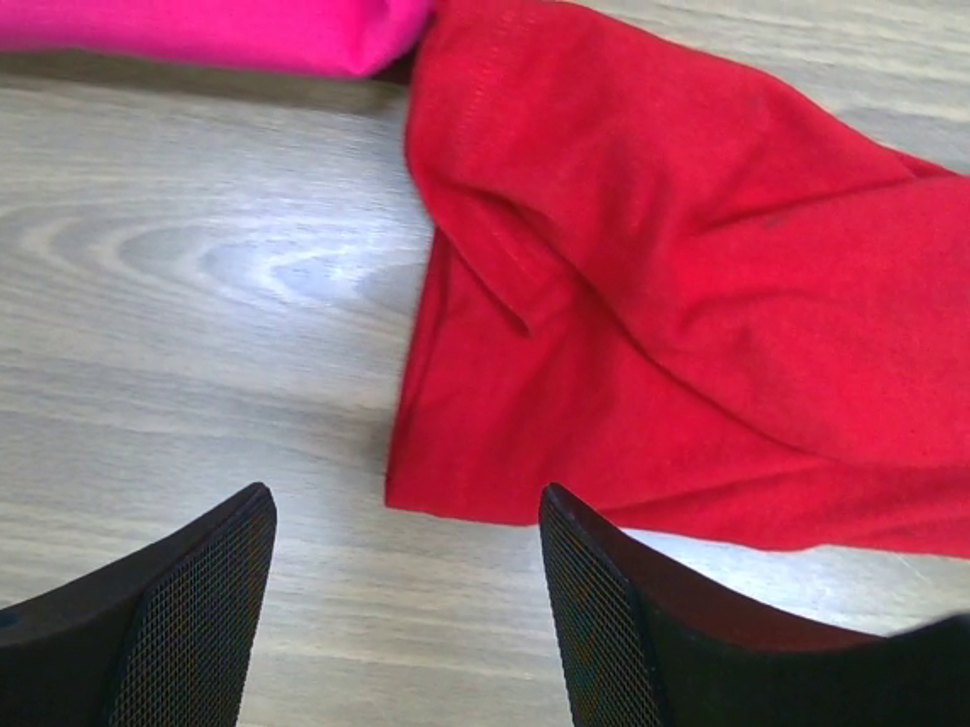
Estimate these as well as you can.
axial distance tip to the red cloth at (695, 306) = 0.075 metres
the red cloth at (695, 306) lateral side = right
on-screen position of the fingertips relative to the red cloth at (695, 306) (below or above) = below
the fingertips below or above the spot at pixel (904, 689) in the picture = above
